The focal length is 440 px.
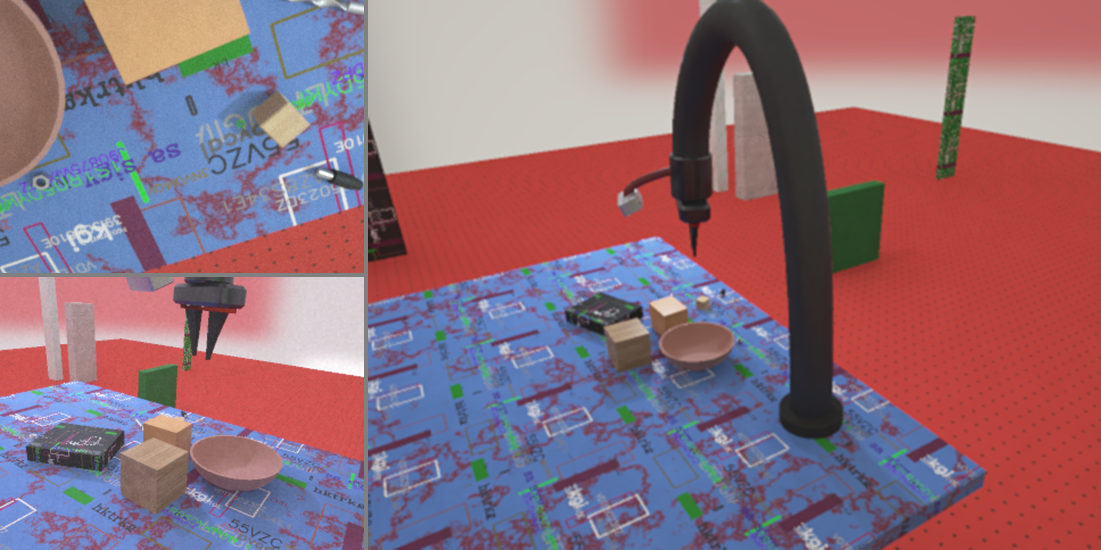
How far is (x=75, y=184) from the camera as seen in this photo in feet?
0.911

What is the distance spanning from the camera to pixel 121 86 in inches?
9.84

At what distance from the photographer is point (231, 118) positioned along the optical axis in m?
0.266

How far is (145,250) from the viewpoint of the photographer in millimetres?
307

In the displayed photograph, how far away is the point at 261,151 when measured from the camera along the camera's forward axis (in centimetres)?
27.9

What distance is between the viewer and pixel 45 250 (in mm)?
300

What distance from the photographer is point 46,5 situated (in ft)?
0.737

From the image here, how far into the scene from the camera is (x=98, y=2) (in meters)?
0.180
